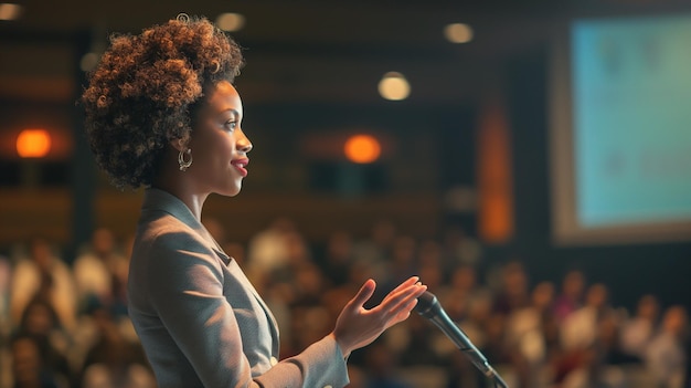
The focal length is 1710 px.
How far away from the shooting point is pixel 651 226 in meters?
13.0

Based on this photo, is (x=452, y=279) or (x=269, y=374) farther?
(x=452, y=279)

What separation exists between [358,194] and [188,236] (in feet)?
50.2

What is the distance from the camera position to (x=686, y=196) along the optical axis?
12676 millimetres

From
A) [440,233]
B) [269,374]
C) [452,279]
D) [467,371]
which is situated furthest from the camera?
[440,233]

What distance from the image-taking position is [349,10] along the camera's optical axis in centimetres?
1273

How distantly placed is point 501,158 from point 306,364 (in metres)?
14.8

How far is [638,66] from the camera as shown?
12761 mm

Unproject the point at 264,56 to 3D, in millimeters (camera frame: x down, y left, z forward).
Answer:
(-1198, 710, 15009)

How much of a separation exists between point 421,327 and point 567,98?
4227 mm

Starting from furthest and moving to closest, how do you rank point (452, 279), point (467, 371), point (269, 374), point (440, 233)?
point (440, 233), point (452, 279), point (467, 371), point (269, 374)

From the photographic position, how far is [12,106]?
16.0 metres

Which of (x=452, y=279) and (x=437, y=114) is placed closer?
(x=452, y=279)

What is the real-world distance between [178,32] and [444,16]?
10836 millimetres

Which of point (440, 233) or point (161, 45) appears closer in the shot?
point (161, 45)

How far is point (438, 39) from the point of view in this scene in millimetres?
14131

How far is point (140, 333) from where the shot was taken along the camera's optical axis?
86.6 inches

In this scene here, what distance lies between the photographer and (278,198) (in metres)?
17.0

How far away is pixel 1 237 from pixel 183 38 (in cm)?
1346

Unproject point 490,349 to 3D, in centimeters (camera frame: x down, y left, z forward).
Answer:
(90, -84, 994)

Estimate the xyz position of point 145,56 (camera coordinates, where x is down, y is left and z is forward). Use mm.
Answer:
(-179, 261, 2238)

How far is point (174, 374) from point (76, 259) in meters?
9.42

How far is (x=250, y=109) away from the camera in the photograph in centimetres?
1730
